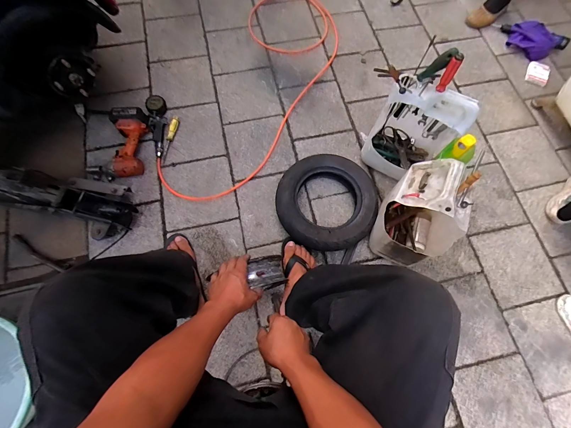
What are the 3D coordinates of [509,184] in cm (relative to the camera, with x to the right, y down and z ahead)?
(82.4, -11.0, 103.4)

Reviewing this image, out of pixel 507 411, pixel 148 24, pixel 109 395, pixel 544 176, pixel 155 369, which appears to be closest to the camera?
pixel 109 395

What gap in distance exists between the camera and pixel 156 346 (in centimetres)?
42.0

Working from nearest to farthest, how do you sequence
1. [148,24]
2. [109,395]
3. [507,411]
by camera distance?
[109,395]
[507,411]
[148,24]

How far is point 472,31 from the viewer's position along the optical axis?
1272 mm

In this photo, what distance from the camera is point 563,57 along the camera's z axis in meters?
1.225

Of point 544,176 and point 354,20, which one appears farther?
point 354,20

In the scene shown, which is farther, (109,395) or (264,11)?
(264,11)

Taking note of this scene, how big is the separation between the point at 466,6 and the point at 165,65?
4.556 ft

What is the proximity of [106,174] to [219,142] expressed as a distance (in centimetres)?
39.5

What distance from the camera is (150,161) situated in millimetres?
1006

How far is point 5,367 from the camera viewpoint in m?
1.038

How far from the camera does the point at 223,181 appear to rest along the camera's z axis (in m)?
0.984

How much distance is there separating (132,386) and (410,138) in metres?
1.039

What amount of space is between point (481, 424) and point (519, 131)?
1.038 meters

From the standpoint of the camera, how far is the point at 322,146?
1.053 m

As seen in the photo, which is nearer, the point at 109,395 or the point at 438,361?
the point at 109,395

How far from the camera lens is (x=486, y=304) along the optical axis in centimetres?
89.5

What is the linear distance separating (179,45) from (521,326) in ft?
5.299

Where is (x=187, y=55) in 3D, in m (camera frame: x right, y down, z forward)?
(-0.405, -0.653, 1.154)

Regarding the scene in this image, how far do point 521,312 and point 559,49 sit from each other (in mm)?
1149

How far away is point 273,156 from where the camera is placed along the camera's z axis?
102.4cm

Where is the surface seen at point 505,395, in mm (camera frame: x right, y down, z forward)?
(630, 522, 803)
